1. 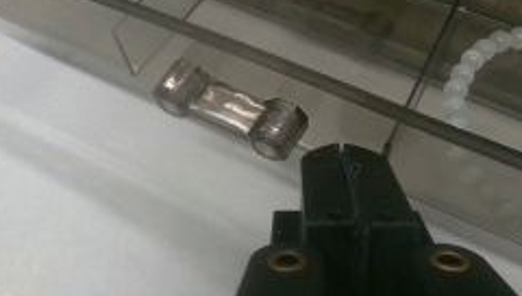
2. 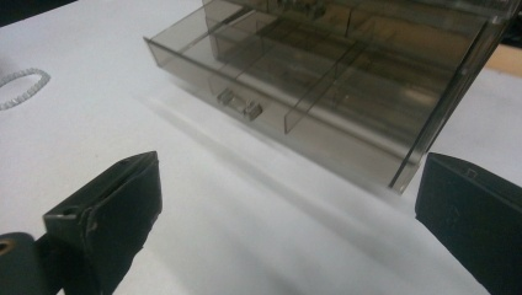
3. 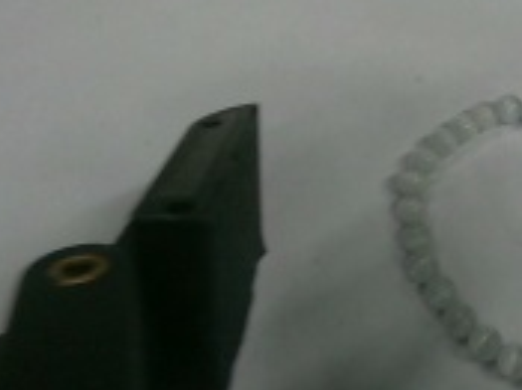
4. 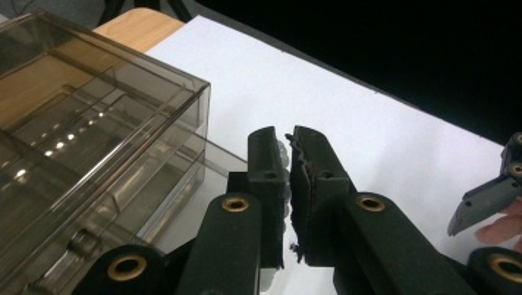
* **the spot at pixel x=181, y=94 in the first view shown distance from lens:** 10.9 cm.
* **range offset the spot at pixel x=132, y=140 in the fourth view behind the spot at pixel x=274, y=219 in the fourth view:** 7.1 cm.
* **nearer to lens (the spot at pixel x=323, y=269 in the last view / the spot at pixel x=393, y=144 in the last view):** The spot at pixel x=323, y=269 in the last view.
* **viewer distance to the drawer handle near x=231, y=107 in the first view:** 10.6 cm.
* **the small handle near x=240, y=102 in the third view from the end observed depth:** 18.5 cm.
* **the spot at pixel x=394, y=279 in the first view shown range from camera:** 7.2 cm.
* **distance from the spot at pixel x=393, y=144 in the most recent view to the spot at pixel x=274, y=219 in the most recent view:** 28.6 cm.
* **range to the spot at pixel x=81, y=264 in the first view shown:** 13.7 cm.
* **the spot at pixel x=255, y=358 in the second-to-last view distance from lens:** 11.9 cm.
